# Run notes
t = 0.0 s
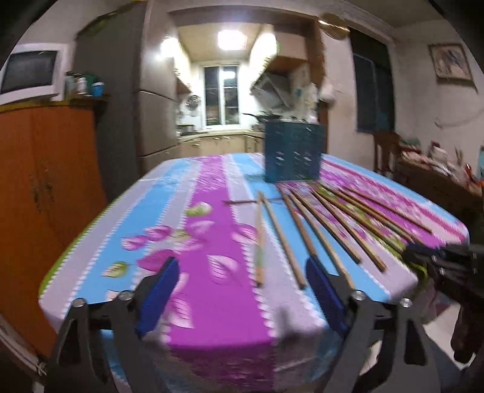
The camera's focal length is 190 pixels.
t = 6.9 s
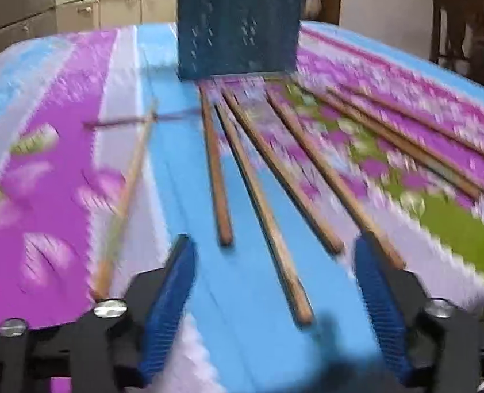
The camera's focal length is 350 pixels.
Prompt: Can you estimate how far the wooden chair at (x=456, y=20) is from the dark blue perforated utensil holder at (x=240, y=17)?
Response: 195.8cm

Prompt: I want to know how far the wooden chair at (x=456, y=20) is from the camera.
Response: 160.5cm

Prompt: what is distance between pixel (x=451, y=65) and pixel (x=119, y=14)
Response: 268.6cm

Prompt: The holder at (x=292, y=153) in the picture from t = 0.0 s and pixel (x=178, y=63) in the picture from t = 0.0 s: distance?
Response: 255.2cm

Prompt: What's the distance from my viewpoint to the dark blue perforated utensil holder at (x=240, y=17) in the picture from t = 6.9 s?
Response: 34.1cm

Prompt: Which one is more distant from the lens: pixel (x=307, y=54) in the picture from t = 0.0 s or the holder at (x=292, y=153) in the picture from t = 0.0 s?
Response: pixel (x=307, y=54) in the picture from t = 0.0 s

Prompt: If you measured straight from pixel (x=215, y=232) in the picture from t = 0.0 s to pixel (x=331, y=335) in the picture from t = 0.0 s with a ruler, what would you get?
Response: 17.7cm

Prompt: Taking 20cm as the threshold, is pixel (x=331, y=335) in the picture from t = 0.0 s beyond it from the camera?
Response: no

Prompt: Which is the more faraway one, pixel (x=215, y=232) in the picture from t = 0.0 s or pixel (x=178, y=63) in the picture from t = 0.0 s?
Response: pixel (x=178, y=63) in the picture from t = 0.0 s

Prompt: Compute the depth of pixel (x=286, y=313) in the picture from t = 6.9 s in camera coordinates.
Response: 13.9cm

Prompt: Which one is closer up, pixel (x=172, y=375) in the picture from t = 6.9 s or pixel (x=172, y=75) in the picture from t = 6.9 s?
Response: pixel (x=172, y=375) in the picture from t = 6.9 s

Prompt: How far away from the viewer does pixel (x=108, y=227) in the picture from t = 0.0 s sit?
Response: 24.8cm

